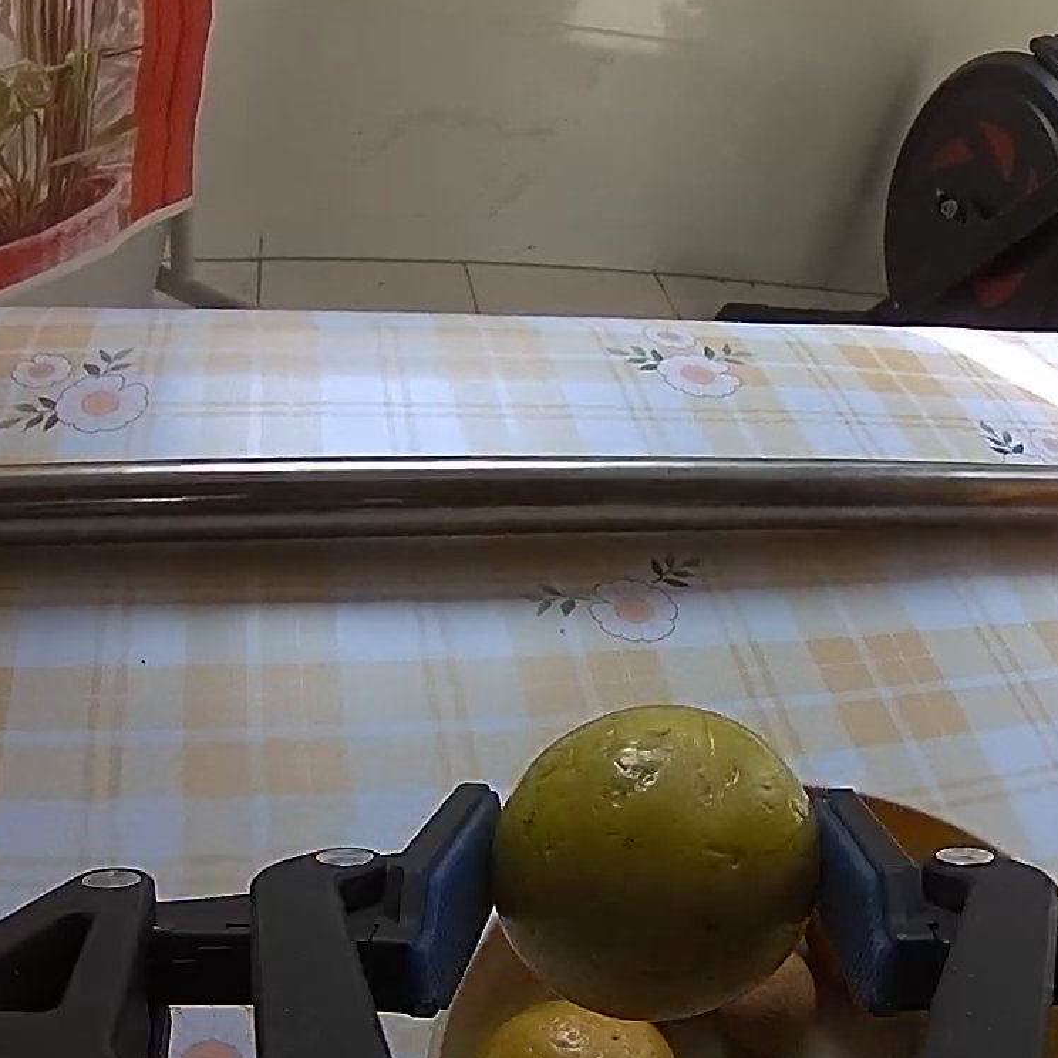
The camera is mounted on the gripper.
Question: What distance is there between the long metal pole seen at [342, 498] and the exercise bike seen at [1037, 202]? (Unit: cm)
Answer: About 103.7 cm apart.

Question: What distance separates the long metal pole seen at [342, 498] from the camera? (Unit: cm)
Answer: That's 33.8 cm.

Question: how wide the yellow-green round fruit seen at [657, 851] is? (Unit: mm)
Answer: The yellow-green round fruit seen at [657, 851]: about 39 mm.

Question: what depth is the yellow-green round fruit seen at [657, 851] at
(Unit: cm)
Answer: That's 11.8 cm.

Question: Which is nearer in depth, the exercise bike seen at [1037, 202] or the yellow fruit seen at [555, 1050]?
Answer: The yellow fruit is the nearer one.

